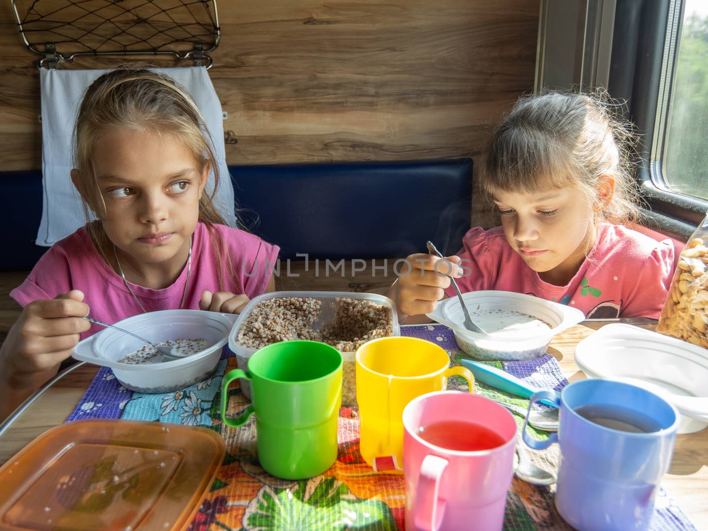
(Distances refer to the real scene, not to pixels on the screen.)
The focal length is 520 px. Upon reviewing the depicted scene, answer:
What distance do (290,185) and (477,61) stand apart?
2.99 ft

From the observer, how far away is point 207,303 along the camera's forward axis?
1.09 m

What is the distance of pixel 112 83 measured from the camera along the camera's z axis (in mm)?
1300

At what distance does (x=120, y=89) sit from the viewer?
1.27 meters

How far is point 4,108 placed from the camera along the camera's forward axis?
2.02 m

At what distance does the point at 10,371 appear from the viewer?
0.93 meters

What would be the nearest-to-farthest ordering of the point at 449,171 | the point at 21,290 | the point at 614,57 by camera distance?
the point at 21,290 < the point at 614,57 < the point at 449,171

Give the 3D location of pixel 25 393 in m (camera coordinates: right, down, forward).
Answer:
(-0.62, 0.24, 0.98)

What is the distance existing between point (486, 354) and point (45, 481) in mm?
676

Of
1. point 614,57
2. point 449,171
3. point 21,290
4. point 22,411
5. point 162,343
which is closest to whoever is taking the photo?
point 22,411

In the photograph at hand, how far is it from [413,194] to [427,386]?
1537mm

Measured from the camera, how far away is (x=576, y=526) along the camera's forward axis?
54 centimetres

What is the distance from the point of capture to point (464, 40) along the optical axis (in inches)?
81.5

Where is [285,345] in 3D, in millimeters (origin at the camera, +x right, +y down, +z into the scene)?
(-94, 109, 706)

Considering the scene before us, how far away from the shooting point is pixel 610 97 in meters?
1.77

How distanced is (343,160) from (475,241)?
0.83m

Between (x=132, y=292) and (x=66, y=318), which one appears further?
(x=132, y=292)

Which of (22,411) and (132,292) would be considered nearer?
(22,411)

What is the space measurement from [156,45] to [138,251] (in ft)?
3.78

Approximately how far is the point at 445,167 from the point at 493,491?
172 centimetres

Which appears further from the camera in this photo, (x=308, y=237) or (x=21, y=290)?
(x=308, y=237)

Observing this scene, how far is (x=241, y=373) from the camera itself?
62 cm

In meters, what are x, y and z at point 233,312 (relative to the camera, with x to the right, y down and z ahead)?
(-0.25, 0.10, 1.07)
